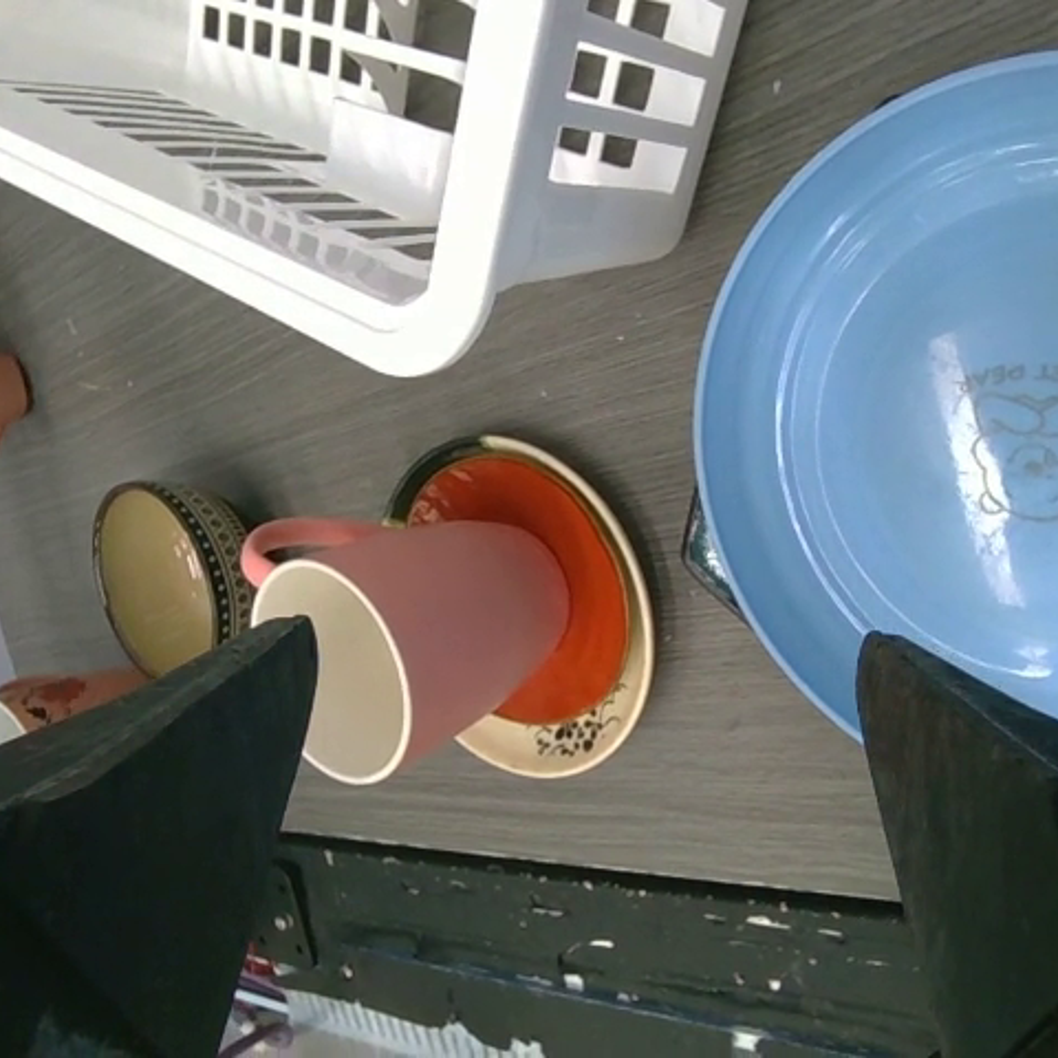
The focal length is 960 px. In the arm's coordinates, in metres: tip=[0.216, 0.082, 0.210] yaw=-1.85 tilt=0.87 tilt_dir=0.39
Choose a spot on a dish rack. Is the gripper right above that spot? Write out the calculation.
Dish rack: pixel (382, 159)
Going straight down, the gripper lands at: (927, 479)
Error right in the image ~ -0.193 m
Error up in the image ~ 0.100 m
Image right, in the arm's axes = (cos(yaw), sin(yaw)) = (cos(-1.85), sin(-1.85)) = (-0.276, -0.961)
Image up, in the arm's axes = (-sin(yaw), cos(yaw)) = (0.961, -0.276)
Move = error right * image right + error up * image up = -0.193 * (-0.276, -0.961) + 0.100 * (0.961, -0.276) = (0.149, 0.158) m
Target = tip + move = (0.216, 0.082) + (0.149, 0.158) = (0.365, 0.240) m
Length of the move = sqrt(0.149**2 + 0.158**2) = 0.217 m
Lined up (within 0.02 m)? 0.217 >= 0.02, so no
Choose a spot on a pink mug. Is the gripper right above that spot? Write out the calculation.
Pink mug: pixel (433, 600)
Going straight down, the gripper lands at: (927, 479)
Error right in the image ~ -0.142 m
Error up in the image ~ -0.049 m
Image right, in the arm's axes = (cos(yaw), sin(yaw)) = (cos(-1.85), sin(-1.85)) = (-0.276, -0.961)
Image up, in the arm's axes = (-sin(yaw), cos(yaw)) = (0.961, -0.276)
Move = error right * image right + error up * image up = -0.142 * (-0.276, -0.961) + (-0.049) * (0.961, -0.276) = (-0.008, 0.150) m
Target = tip + move = (0.216, 0.082) + (-0.008, 0.150) = (0.208, 0.232) m
Length of the move = sqrt((-0.008)**2 + 0.150**2) = 0.150 m
Lined up (within 0.02 m)? 0.150 >= 0.02, so no
